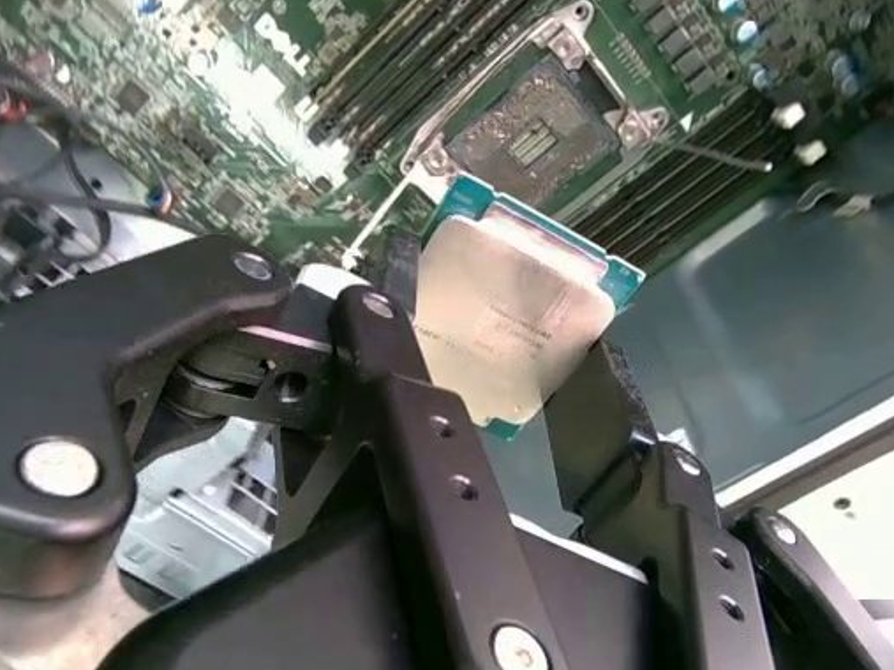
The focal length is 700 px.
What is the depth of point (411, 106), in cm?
29.5
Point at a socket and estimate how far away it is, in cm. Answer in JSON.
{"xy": [549, 127], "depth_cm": 30.2}
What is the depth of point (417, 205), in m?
0.32
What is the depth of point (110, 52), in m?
0.29
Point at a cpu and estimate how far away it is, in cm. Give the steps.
Location: (512, 327)
Endpoints: (416, 265), (580, 359)
Apparent size = sqrt((580 - 416)^2 + (359 - 265)^2) = 189 px
Physical size: about 4.1 cm
Distance = focal length * physical size / apparent size = 700 * 4.1 / 189 = 15.2 cm
